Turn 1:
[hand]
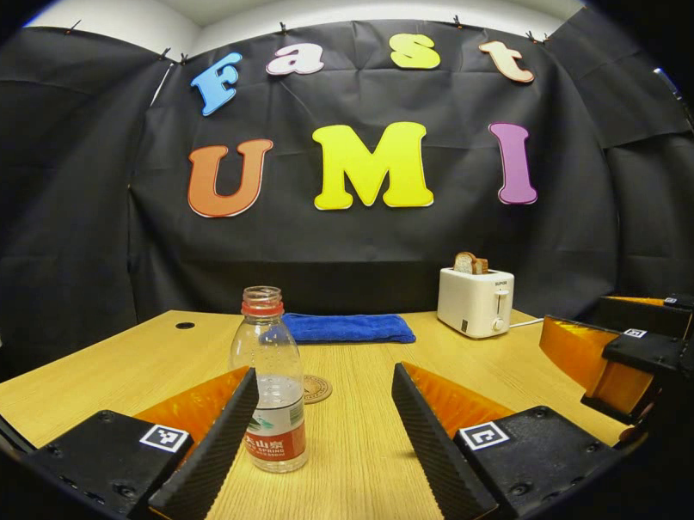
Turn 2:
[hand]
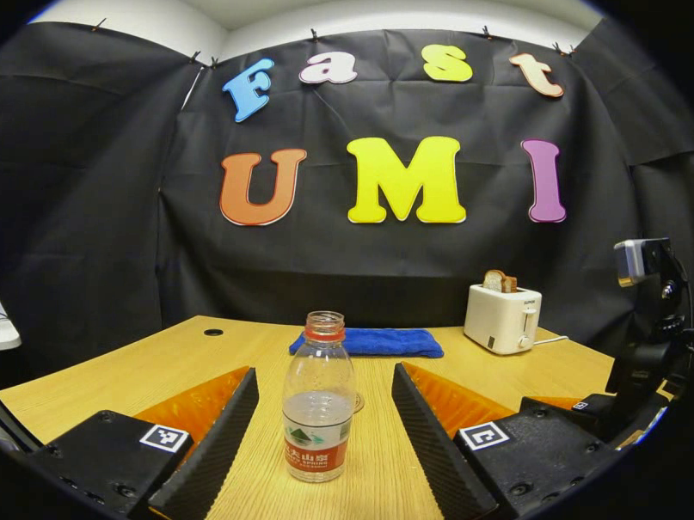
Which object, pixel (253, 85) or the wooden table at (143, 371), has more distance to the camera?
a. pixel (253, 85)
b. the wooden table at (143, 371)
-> a
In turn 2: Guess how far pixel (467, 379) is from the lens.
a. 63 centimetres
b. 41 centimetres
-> b
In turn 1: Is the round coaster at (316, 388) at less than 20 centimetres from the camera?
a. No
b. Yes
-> a
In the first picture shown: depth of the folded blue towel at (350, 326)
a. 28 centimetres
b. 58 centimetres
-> b
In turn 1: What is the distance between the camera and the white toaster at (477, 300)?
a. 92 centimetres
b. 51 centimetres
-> b
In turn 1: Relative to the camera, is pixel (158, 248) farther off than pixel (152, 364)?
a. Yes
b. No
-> a
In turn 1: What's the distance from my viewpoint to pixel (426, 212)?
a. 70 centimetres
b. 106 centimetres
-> a
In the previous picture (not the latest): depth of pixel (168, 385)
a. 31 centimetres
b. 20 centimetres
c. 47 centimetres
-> a
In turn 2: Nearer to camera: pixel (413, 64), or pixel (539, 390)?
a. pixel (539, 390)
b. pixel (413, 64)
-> a
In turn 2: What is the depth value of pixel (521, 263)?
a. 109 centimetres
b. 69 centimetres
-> b
